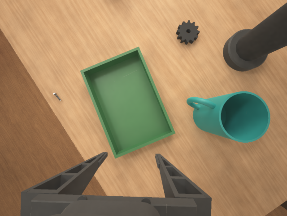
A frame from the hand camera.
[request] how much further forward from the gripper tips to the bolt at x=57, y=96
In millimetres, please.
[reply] The bolt at x=57, y=96 is 119 millimetres ahead.
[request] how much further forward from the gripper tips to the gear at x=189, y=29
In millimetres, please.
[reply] The gear at x=189, y=29 is 117 millimetres ahead.
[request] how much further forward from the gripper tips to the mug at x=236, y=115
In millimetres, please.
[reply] The mug at x=236, y=115 is 85 millimetres ahead.
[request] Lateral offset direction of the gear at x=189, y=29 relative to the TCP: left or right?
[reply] Hmm, right.
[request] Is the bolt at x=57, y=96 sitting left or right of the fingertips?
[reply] Hmm, left.
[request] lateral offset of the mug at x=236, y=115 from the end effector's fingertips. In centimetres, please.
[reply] Just about 20.3 centimetres to the right.
